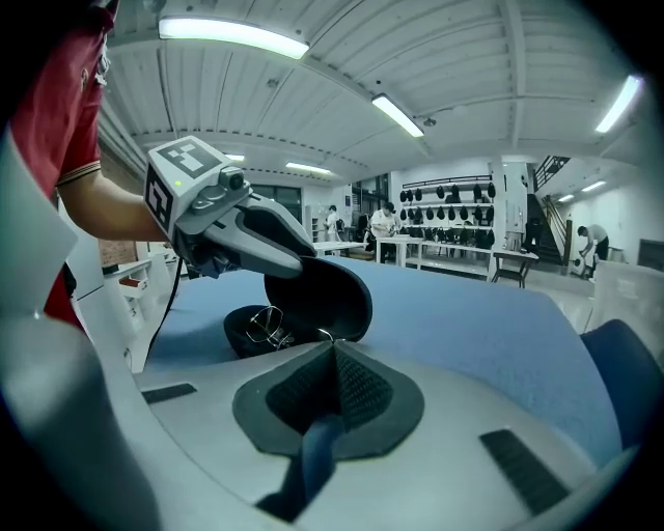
Prompt: Please tell me the depth of the spot at pixel 242,200 as seen from the camera.
Response: Roughly 6.3 inches.

Prompt: Say the depth of the spot at pixel 269,268.
Response: Maybe 5.6 inches.

Prompt: Determine whether the spot at pixel 196,204 is positioned farther from the camera than the spot at pixel 324,146.
Response: Nope

